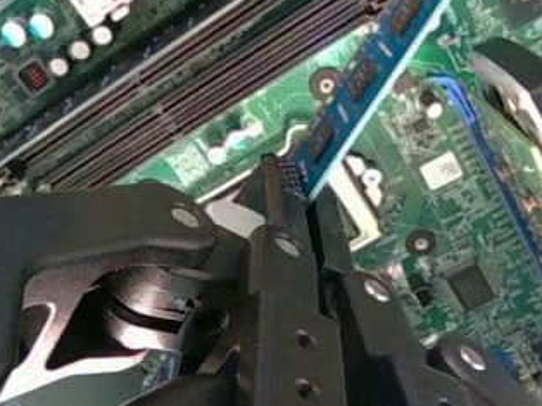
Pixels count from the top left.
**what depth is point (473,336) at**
Approximately 294 millimeters.

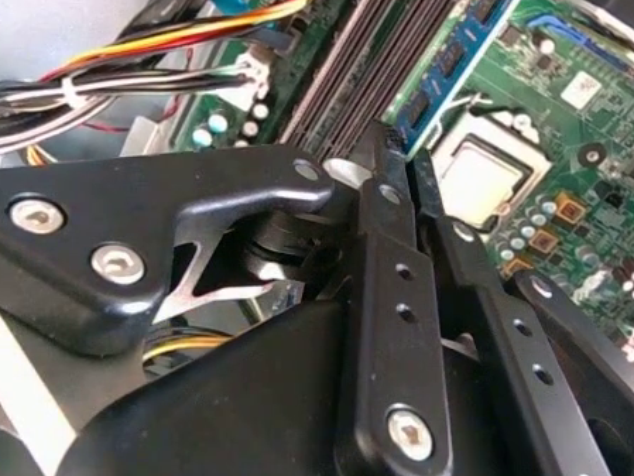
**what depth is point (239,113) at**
Approximately 232 millimeters.

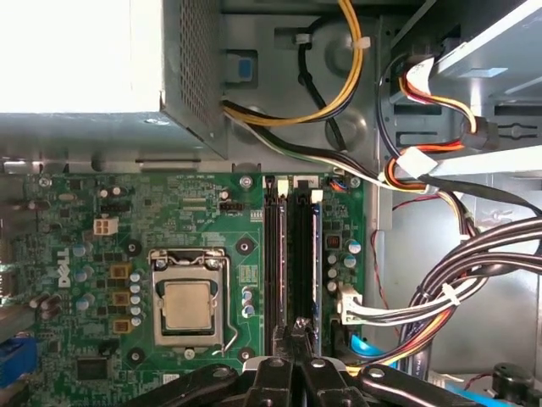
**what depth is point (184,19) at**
Approximately 106 millimeters.

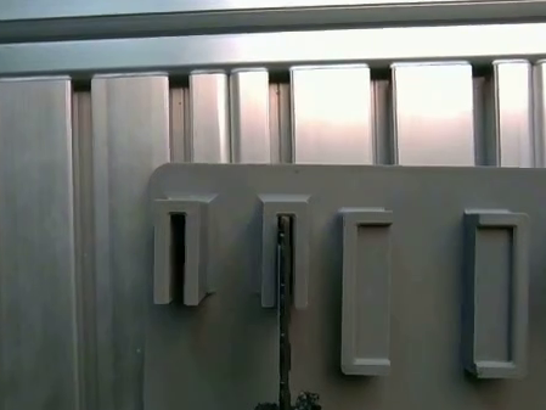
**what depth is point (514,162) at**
Approximately 190 millimeters.

